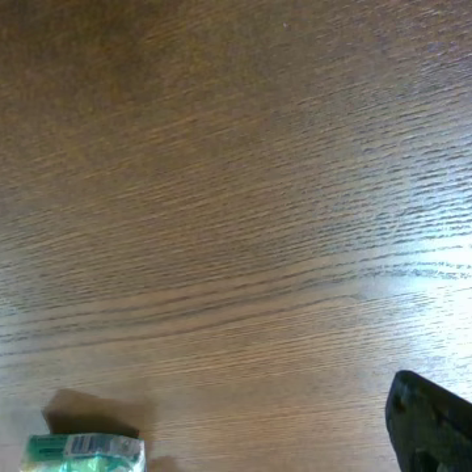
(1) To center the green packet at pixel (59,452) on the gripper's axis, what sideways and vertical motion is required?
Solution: Left: 7.5 centimeters / down: 15.5 centimeters
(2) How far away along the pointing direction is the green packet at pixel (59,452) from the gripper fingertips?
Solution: 10.5 centimeters
